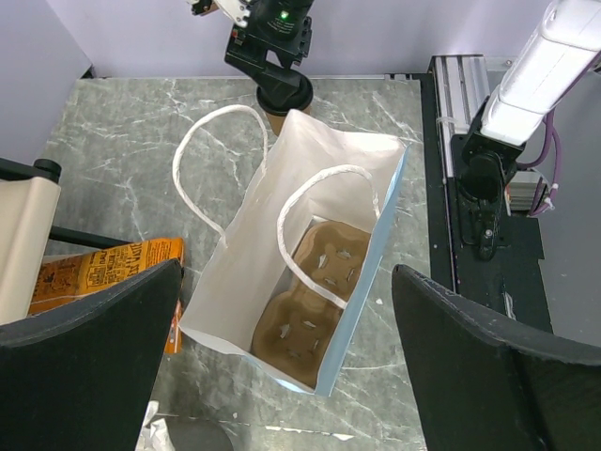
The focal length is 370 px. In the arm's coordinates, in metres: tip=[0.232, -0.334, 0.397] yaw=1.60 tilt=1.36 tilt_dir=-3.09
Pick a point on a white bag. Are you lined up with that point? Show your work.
White bag: pixel (310, 159)
Going straight down, the gripper lands at: (325, 371)
Error right in the picture ≈ -0.002 m
Error up in the picture ≈ 0.177 m
Picture right, in the arm's axes = (cos(yaw), sin(yaw)) = (cos(1.60), sin(1.60)) = (-0.029, 1.000)
Picture up, in the arm's axes = (-sin(yaw), cos(yaw)) = (-1.000, -0.029)
Move = error right × picture right + error up × picture up = -0.002 × (-0.029, 1.000) + 0.177 × (-1.000, -0.029) = (-0.177, -0.007) m
Goal = tip + move = (0.232, -0.334) + (-0.177, -0.007) = (0.055, -0.341) m
Length of the move = √((-0.177)² + (-0.007)²) = 0.177 m
Lined up (within 0.02 m)? 0.177 ≥ 0.02, so no
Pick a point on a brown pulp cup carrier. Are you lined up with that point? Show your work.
Brown pulp cup carrier: pixel (297, 324)
Going straight down, the gripper lands at: (325, 371)
Error right in the picture ≈ -0.036 m
Error up in the picture ≈ 0.060 m
Picture right, in the arm's axes = (cos(yaw), sin(yaw)) = (cos(1.60), sin(1.60)) = (-0.029, 1.000)
Picture up, in the arm's axes = (-sin(yaw), cos(yaw)) = (-1.000, -0.029)
Move = error right × picture right + error up × picture up = -0.036 × (-0.029, 1.000) + 0.060 × (-1.000, -0.029) = (-0.059, -0.038) m
Goal = tip + move = (0.232, -0.334) + (-0.059, -0.038) = (0.173, -0.372) m
Length of the move = √((-0.059)² + (-0.038)²) = 0.070 m
Lined up (within 0.02 m)? 0.070 ≥ 0.02, so no
